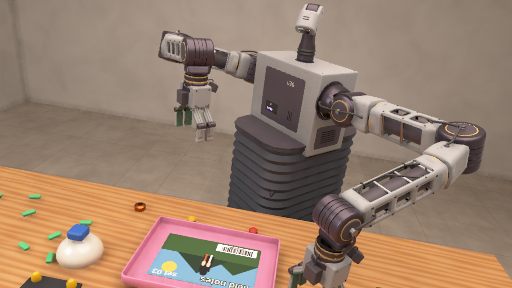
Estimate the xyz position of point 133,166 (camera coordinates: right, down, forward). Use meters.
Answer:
(-0.983, 0.180, 2.900)

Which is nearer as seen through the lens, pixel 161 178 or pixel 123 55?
pixel 161 178

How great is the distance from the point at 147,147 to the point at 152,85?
741 mm

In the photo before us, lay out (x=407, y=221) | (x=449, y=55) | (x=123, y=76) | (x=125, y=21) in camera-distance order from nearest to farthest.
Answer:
(x=407, y=221), (x=449, y=55), (x=125, y=21), (x=123, y=76)

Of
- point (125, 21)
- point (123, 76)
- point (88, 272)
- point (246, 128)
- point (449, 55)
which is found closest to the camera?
point (88, 272)

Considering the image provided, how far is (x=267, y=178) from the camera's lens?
1.266 metres

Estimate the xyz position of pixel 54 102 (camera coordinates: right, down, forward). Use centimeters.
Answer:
(-215.4, -44.4, 386.5)

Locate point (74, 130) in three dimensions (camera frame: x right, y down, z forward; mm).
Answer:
(-1694, -126, 3375)

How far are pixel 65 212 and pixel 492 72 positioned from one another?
3.444 m

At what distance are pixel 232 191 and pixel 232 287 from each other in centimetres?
58.4

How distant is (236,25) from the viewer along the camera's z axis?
10.806ft

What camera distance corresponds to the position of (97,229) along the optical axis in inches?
42.24

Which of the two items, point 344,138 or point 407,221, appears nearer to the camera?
point 344,138

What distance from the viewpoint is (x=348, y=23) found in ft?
10.358

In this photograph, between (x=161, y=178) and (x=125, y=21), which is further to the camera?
(x=125, y=21)

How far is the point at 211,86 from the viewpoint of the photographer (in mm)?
1031

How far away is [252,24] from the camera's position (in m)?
3.271

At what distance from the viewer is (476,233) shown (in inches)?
102.72

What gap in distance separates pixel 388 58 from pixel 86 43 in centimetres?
287.8

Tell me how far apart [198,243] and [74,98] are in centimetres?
335.3

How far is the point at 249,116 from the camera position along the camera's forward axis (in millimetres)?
1438

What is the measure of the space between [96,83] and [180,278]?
10.760 ft

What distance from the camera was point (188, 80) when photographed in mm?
954
